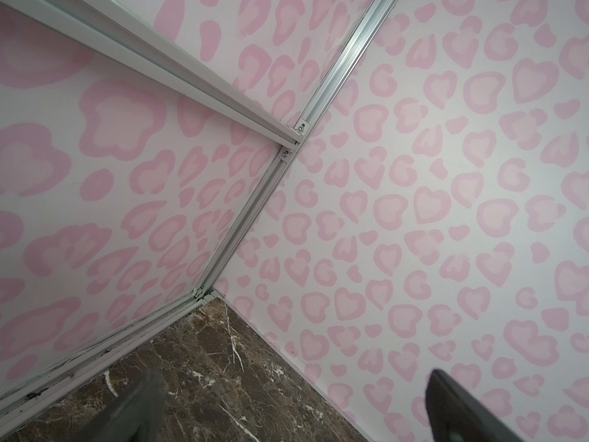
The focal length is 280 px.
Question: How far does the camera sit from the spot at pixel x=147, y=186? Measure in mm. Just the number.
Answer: 347

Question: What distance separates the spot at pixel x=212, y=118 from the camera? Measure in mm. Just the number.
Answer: 367

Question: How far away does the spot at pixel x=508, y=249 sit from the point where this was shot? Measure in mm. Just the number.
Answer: 539

